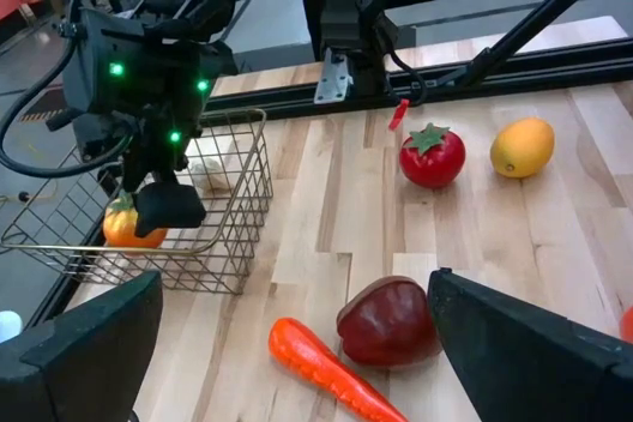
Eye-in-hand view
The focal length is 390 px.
gripper cam: up or down to line up with the dark red apple? Answer in JSON.
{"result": "down"}

Is the dark red apple located on the left relative to the gripper in this image? Answer in JSON.
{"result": false}

How far does the tomato at (433, 155) sit from the gripper fingertips? (in cm) Answer in JSON.
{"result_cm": 37.7}

The orange carrot at (300, 351), left or right of the fingertips, and how much? (in cm) Answer in JSON. Positive means right.
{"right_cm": 2.2}

How much reach is still needed along the approach axis to get level with the orange carrot at (300, 351)? (in cm) Answer in JSON.
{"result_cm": 18.4}

